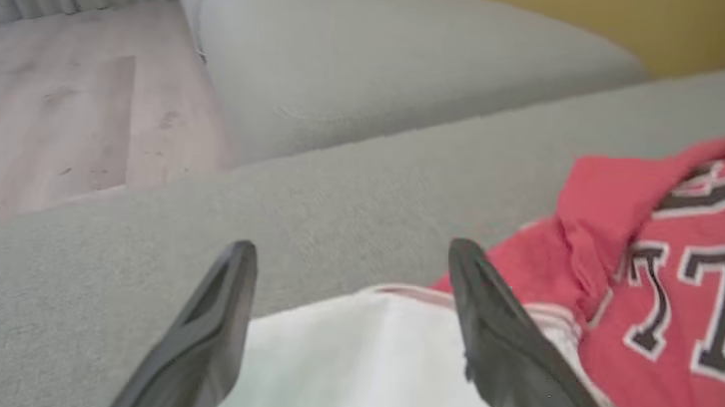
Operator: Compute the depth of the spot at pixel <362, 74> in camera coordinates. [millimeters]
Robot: That's 621 millimeters.
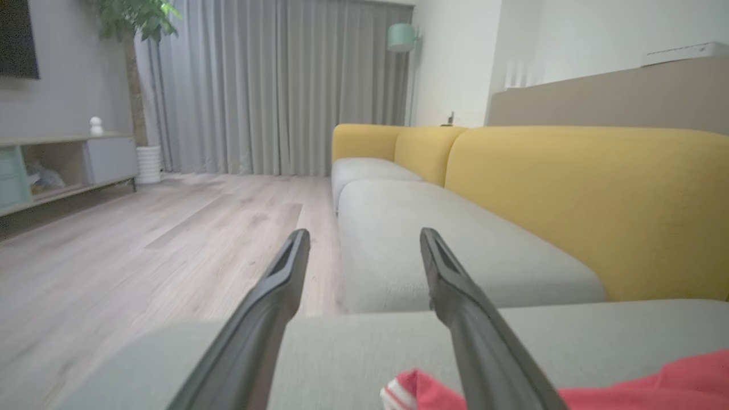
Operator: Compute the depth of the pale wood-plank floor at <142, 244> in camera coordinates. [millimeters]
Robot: That's 1396 millimeters.
